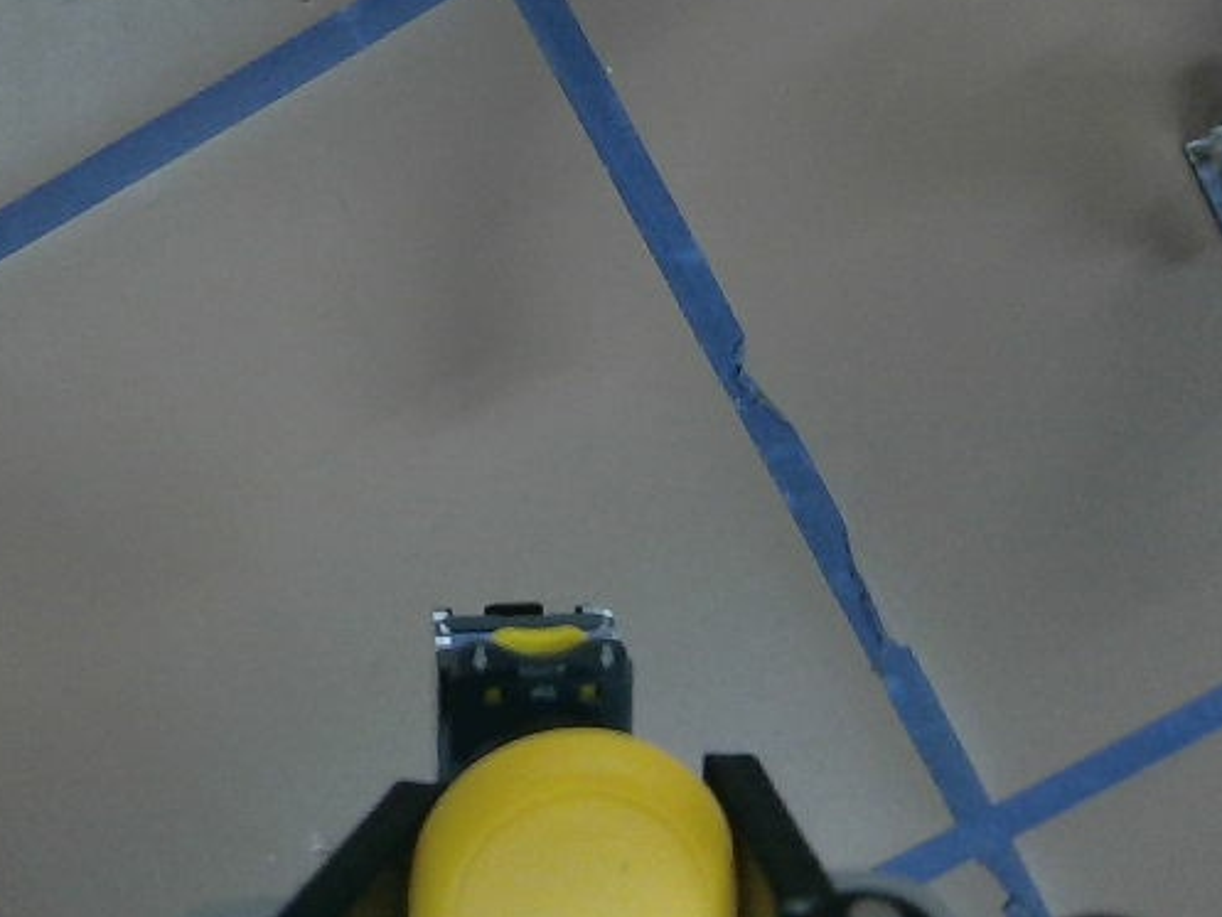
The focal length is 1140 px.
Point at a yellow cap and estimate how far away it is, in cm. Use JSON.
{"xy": [576, 871], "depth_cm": 12.9}
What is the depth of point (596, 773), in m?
0.133
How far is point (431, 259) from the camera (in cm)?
26.0
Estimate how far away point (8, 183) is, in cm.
26.1
